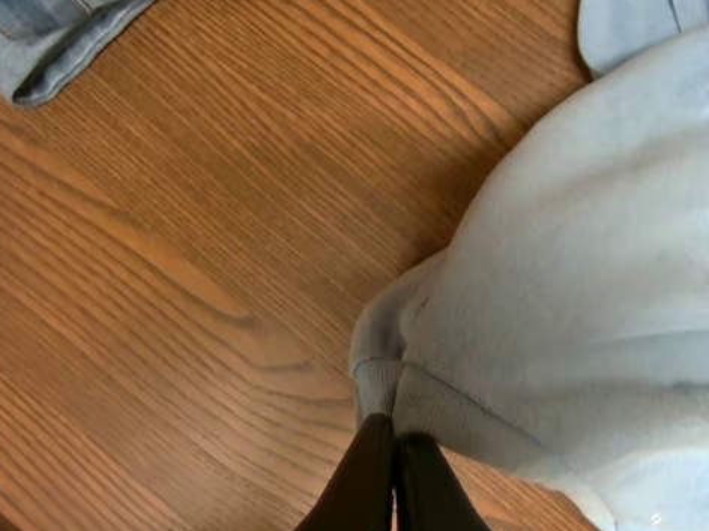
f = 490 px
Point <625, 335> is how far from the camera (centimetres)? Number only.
20.2
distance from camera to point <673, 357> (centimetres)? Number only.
20.3
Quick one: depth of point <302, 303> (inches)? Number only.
10.2
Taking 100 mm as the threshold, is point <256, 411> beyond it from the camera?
Yep.
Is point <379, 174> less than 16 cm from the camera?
Nope.
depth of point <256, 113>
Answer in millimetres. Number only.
255
